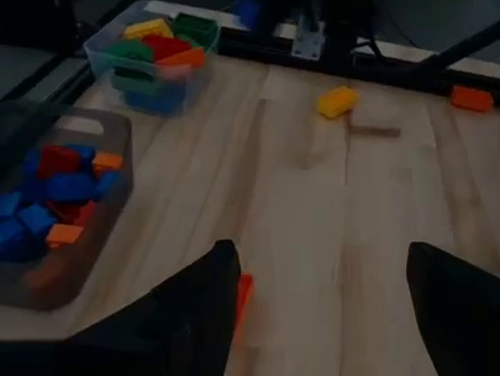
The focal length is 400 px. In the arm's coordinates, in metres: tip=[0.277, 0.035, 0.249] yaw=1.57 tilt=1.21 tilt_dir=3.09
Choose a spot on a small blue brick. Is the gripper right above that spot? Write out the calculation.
Small blue brick: pixel (69, 186)
Going straight down, the gripper lands: below the image
Offset right in the image ≈ -0.210 m
Offset up in the image ≈ 0.234 m
Image right, in the arm's axes = (cos(yaw), sin(yaw)) = (cos(1.57), sin(1.57)) = (0.001, 1.000)
Image up, in the arm's axes = (-sin(yaw), cos(yaw)) = (-1.000, 0.001)
Move = offset right * image right + offset up * image up = -0.210 * (0.001, 1.000) + 0.234 * (-1.000, 0.001) = (-0.234, -0.210) m
Target = tip + move = (0.277, 0.035) + (-0.234, -0.210) = (0.043, -0.175) m
Distance to move = sqrt((-0.234)^2 + (-0.210)^2) = 0.314 m
Lined up (within 0.02 m)? 0.314 >= 0.02, so no
